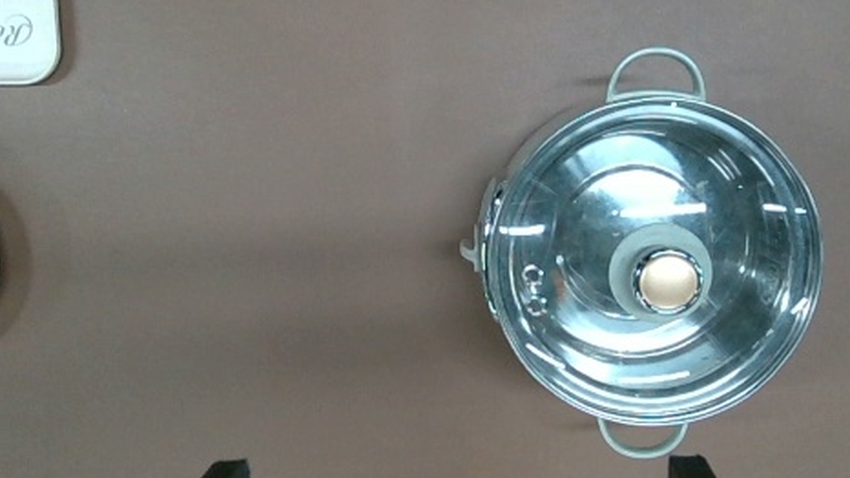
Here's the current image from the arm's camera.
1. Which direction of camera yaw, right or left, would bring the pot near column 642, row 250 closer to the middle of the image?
right
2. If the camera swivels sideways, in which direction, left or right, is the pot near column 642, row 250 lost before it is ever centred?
left
